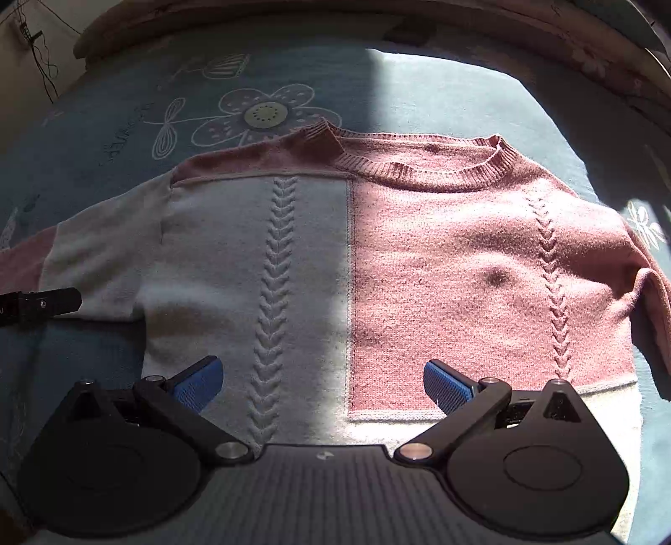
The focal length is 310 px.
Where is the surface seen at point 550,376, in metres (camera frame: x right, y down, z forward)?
(0.176, 0.069, 0.191)

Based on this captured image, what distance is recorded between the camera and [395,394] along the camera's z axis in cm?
19.4

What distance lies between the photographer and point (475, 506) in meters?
0.039

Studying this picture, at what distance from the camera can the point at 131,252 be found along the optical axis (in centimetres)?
24.7

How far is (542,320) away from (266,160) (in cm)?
29.0

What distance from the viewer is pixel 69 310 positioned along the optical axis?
0.593 ft

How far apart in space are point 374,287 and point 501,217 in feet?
0.445

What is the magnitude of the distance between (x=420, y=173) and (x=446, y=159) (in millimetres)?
43

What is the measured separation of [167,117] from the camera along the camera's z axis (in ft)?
1.139

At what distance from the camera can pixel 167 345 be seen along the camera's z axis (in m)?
0.212

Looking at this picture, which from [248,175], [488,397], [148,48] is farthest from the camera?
[148,48]

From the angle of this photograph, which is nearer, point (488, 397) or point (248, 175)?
point (488, 397)

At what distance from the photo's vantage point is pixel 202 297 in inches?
8.88

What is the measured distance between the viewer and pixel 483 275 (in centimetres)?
22.5

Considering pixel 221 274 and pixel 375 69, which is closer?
pixel 221 274

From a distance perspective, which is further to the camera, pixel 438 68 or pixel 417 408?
pixel 438 68

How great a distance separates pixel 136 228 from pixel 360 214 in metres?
0.209

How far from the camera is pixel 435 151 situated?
0.285 meters

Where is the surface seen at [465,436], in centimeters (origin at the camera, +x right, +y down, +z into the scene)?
(3.3, 3.5, 6.3)

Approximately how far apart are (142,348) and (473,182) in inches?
12.89

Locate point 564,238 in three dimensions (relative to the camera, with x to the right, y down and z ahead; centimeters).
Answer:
(22.2, -4.6, 22.5)

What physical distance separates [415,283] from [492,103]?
1.071 ft

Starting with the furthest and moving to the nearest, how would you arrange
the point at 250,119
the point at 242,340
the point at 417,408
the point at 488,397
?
the point at 250,119, the point at 242,340, the point at 417,408, the point at 488,397
